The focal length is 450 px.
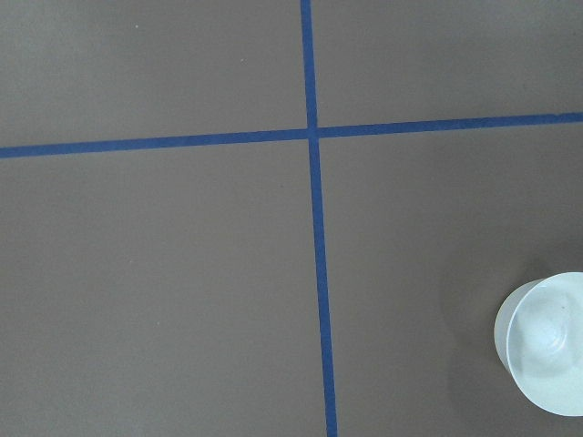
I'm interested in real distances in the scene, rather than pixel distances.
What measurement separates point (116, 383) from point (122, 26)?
0.329 m

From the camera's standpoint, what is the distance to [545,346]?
40.8 cm

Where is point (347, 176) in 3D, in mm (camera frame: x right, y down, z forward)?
(15, -39, 408)

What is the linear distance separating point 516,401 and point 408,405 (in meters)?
0.100

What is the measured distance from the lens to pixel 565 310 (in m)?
0.409

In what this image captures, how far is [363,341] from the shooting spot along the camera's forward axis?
40.5 centimetres

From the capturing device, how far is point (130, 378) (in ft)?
1.314

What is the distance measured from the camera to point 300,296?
406 mm

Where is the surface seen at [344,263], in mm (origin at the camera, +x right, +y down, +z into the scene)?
(12, 41, 407)

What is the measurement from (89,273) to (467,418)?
0.370m

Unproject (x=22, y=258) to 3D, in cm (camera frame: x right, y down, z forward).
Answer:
(-28.1, 3.6, 40.2)

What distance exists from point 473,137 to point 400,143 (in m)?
0.068

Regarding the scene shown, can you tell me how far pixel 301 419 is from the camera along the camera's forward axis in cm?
40.3

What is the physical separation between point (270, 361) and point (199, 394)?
70mm

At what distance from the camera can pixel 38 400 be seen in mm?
398

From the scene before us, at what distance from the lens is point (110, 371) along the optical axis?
0.400m

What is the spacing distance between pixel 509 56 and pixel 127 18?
1.183ft

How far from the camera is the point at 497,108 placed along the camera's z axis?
1.352 feet
